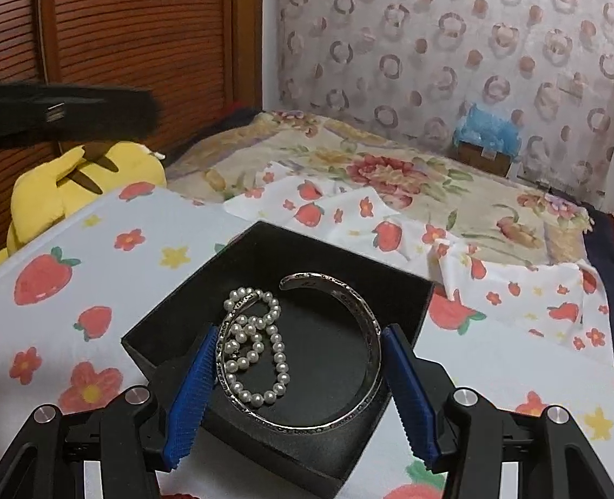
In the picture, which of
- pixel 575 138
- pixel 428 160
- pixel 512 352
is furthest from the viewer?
pixel 575 138

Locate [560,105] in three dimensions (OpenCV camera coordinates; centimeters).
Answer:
(139.3, -78.5, 130.4)

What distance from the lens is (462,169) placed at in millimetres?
1107

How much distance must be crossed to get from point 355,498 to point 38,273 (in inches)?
13.45

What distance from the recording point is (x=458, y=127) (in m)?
1.72

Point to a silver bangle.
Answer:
[357, 371]

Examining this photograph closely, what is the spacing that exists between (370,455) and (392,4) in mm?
2050

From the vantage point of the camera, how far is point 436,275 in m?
0.62

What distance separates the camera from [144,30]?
0.74 metres

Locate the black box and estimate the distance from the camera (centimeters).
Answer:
[173, 317], 17.9 centimeters

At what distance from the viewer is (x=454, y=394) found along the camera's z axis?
7.3 centimetres

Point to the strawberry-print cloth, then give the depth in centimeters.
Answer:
(33, 317), 21.6 centimeters

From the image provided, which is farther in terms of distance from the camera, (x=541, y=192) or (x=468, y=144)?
(x=468, y=144)

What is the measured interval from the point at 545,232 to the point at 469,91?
113.0 cm

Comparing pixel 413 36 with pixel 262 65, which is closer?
pixel 413 36

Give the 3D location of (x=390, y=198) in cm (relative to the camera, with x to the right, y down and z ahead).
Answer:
(24.3, -14.8, 94.4)

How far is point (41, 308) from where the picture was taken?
225 mm

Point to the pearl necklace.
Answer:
[252, 344]

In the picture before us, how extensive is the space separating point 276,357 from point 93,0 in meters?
0.96

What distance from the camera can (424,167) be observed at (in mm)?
1101

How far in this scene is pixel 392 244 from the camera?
0.73 meters
